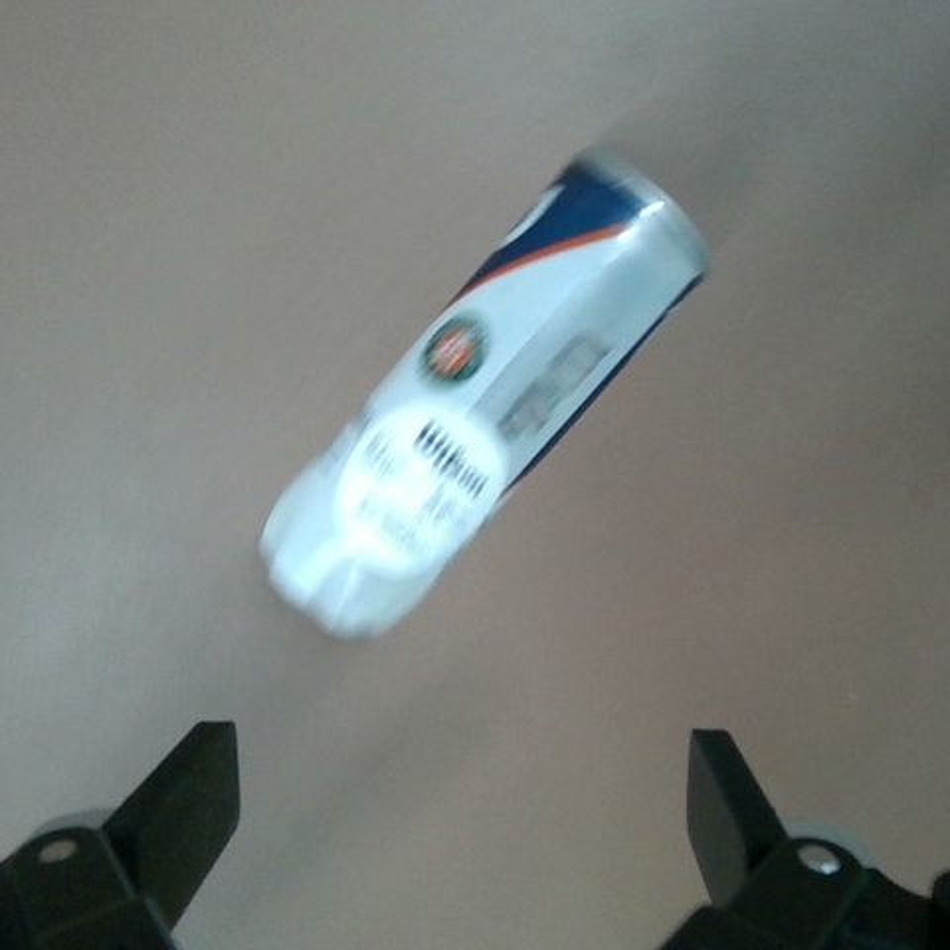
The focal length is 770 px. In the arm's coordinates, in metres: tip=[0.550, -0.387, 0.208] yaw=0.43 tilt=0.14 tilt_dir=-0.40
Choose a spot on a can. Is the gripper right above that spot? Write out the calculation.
Can: pixel (606, 256)
Spot straight below the gripper: (452, 562)
Gap right in the image ≈ 0.061 m
Gap up in the image ≈ 0.121 m
Image right, in the arm's axes = (cos(yaw), sin(yaw)) = (cos(0.43), sin(0.43)) = (0.909, 0.417)
Image up, in the arm's axes = (-sin(yaw), cos(yaw)) = (-0.417, 0.909)
Move = gap right * image right + gap up * image up = 0.061 * (0.909, 0.417) + 0.121 * (-0.417, 0.909) = (0.005, 0.135) m
Goal = tip + move = (0.550, -0.387) + (0.005, 0.135) = (0.555, -0.252) m
Distance to move = sqrt(0.005^2 + 0.135^2) = 0.135 m
Lined up (within 0.02 m)? 0.135 >= 0.02, so no
